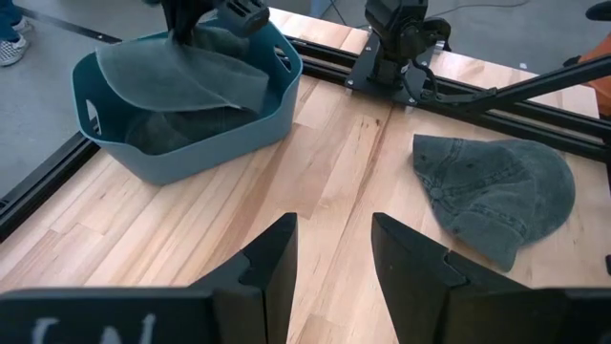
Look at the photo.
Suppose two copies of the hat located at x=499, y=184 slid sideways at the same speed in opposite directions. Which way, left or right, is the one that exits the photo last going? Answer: left
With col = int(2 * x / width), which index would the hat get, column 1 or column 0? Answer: column 1
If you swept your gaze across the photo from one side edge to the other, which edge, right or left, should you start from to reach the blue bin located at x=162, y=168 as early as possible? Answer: left
